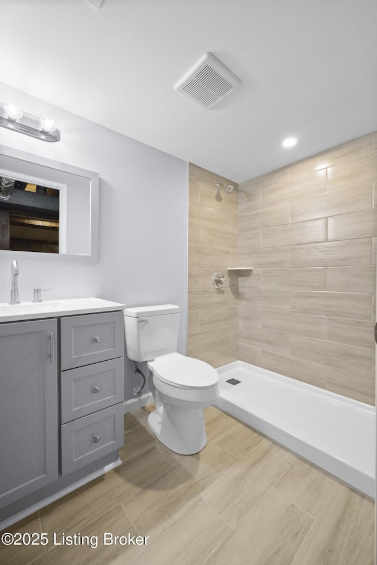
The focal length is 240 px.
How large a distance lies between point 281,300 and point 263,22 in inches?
79.8

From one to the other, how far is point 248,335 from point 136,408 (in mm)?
1420

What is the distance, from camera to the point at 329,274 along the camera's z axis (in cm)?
213

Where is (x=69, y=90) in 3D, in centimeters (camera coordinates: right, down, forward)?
(-73, -118, 150)

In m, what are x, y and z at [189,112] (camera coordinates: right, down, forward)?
(0.01, -1.16, 1.67)

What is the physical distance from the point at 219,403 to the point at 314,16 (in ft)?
7.90

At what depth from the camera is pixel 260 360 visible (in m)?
2.68

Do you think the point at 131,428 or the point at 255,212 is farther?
the point at 255,212

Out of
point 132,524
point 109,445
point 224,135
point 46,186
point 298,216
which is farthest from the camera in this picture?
point 298,216

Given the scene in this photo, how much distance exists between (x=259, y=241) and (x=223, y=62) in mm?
1652

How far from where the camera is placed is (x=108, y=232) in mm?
1871

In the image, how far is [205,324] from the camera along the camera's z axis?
2.53 m

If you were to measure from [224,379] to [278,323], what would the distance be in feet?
2.66

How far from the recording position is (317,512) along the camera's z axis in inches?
45.7

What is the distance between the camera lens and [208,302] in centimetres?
257

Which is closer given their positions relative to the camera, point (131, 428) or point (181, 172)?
point (131, 428)

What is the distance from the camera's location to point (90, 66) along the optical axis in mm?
1338

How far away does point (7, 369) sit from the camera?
3.41ft

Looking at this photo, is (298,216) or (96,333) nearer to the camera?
(96,333)

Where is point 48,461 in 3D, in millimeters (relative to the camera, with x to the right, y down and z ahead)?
(-658, 837, 1146)

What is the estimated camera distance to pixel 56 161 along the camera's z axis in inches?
63.4

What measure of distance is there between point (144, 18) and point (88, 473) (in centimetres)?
228

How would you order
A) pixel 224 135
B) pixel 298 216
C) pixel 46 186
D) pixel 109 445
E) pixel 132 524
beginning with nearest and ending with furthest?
1. pixel 132 524
2. pixel 109 445
3. pixel 46 186
4. pixel 224 135
5. pixel 298 216
